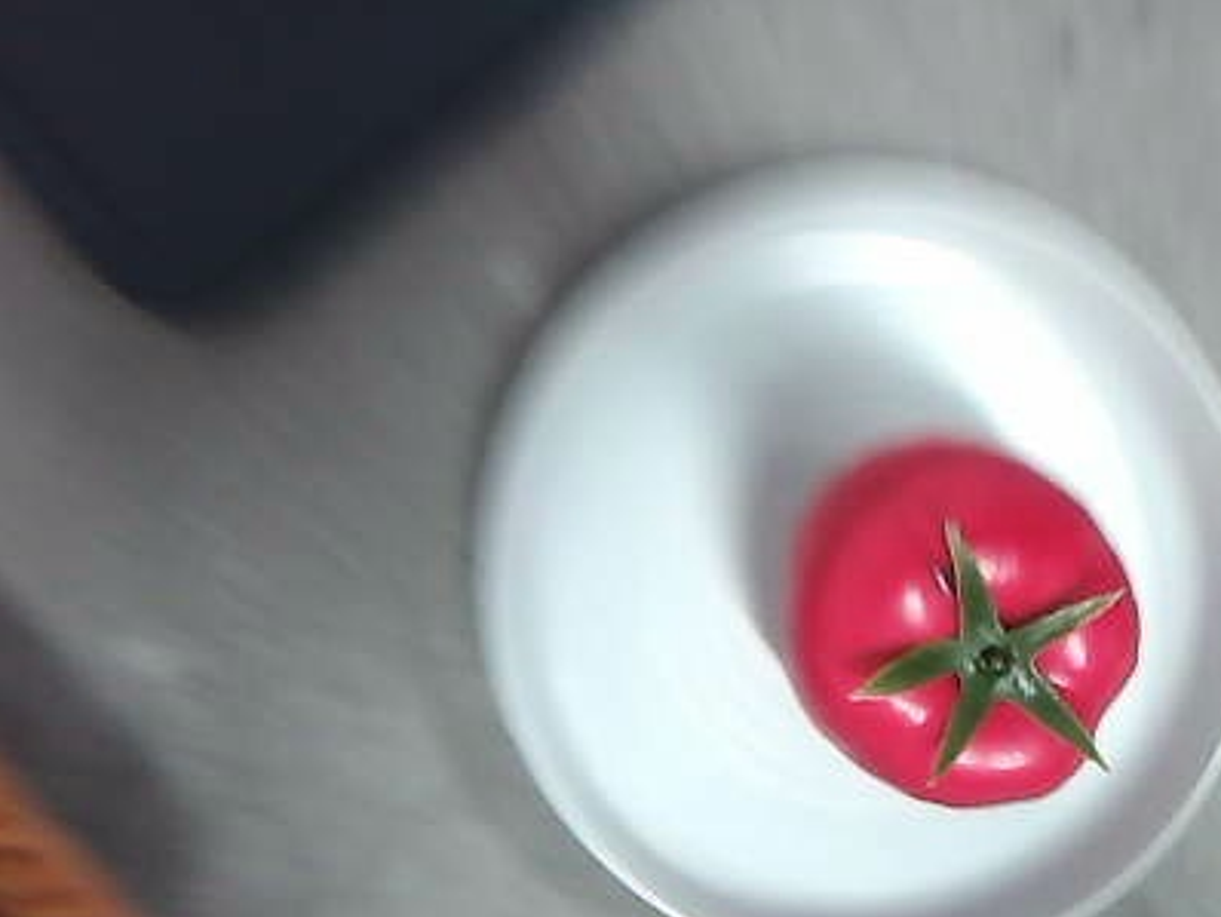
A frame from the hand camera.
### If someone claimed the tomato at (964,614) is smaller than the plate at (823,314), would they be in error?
No

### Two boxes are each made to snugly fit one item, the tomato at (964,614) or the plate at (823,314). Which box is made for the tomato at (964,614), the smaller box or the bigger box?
The smaller box

